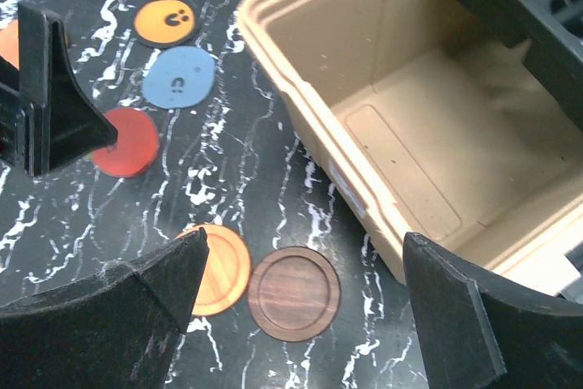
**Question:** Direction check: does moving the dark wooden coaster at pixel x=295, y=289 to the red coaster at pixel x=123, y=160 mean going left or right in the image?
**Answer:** left

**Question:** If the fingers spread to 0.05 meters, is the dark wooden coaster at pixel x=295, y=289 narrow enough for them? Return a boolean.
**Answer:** false

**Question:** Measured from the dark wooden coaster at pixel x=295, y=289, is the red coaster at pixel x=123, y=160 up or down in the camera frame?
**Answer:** up

